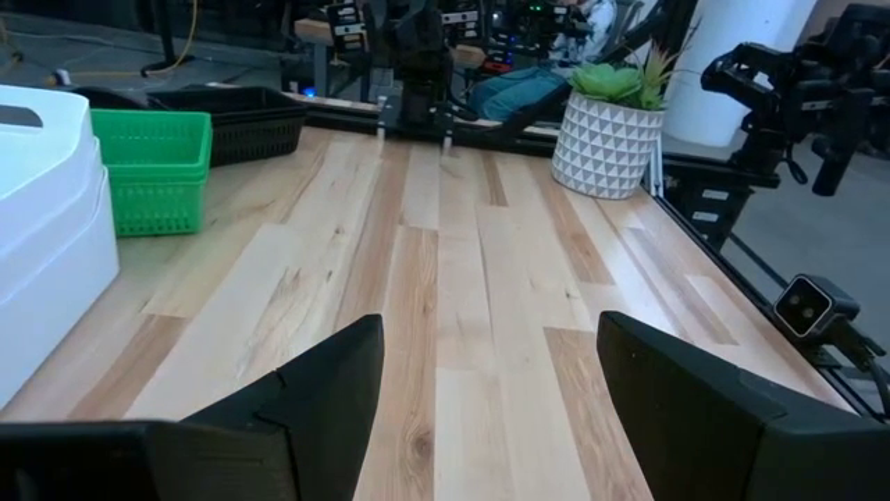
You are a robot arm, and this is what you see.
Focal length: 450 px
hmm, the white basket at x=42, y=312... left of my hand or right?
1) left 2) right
1) left
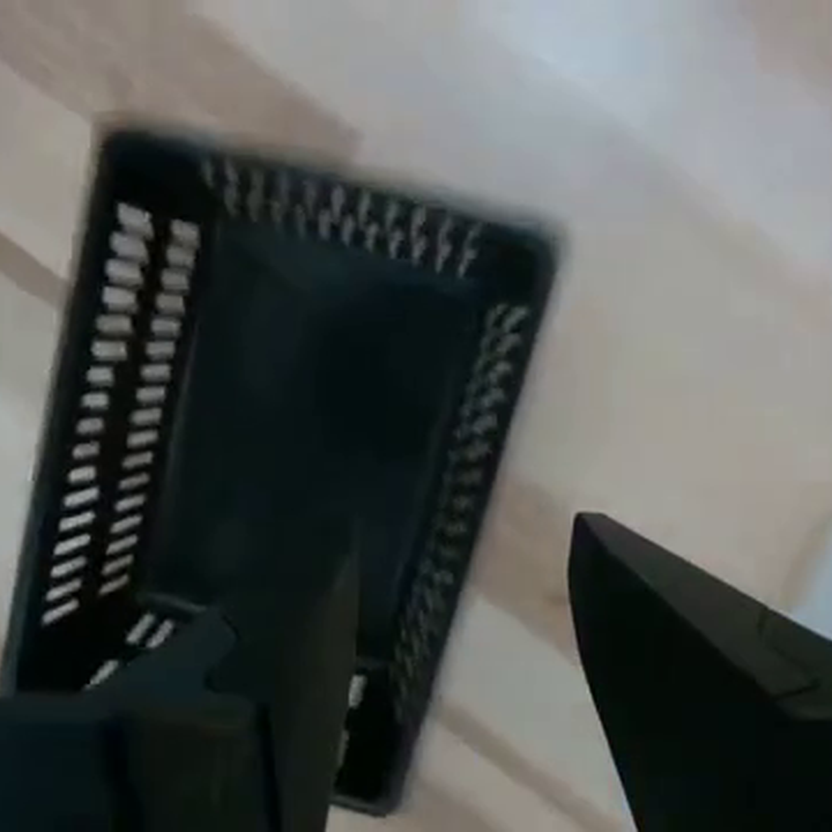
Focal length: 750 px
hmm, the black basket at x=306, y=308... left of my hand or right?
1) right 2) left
2) left
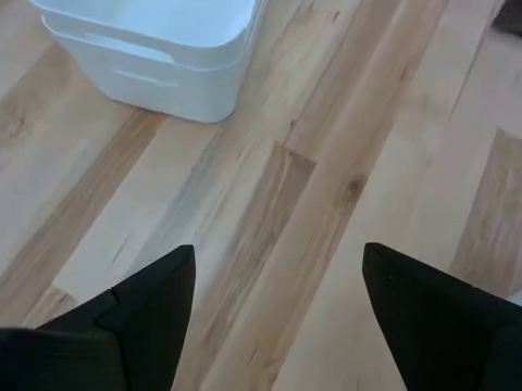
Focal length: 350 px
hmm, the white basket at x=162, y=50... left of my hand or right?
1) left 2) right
1) left
